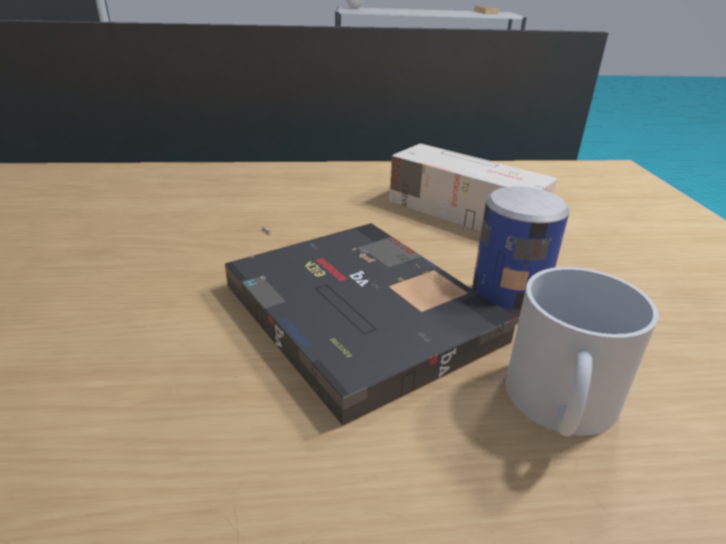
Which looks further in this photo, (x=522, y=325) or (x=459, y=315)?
(x=459, y=315)

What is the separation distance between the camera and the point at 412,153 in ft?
2.320

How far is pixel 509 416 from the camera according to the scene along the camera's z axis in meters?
0.393

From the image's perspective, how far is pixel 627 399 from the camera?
1.351 ft

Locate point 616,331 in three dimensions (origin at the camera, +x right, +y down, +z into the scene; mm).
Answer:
(198, 46, 405)

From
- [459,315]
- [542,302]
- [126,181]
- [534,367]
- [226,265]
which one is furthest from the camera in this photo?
[126,181]

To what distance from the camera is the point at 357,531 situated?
0.311 meters

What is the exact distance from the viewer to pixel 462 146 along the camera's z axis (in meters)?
1.087

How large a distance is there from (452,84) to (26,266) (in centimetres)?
79.4

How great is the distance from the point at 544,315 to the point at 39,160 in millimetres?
1044

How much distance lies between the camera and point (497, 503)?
0.330m

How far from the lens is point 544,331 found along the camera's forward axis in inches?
14.00

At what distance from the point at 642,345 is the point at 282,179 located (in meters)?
0.576

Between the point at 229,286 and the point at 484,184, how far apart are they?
0.324 metres

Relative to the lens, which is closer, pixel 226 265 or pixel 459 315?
pixel 459 315

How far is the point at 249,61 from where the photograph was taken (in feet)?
3.161

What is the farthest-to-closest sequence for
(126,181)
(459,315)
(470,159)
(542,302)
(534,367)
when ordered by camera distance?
1. (126,181)
2. (470,159)
3. (459,315)
4. (542,302)
5. (534,367)

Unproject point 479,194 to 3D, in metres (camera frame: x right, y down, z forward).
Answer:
(0.143, -0.095, 0.639)

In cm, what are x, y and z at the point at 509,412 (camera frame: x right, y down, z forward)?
(11.2, 10.8, 39.6)

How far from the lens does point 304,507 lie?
0.324m

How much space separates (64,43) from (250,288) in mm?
742

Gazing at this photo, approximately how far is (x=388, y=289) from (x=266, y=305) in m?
0.114
